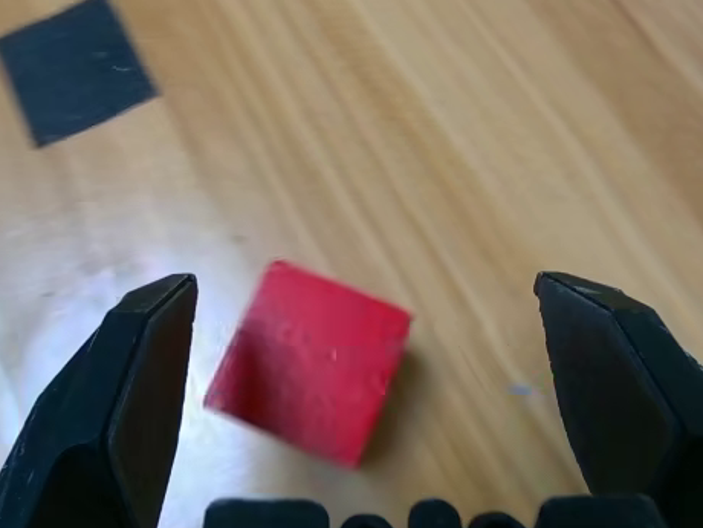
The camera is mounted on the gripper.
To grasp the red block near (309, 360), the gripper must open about 4 centimetres.
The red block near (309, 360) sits 14 centimetres from the camera.
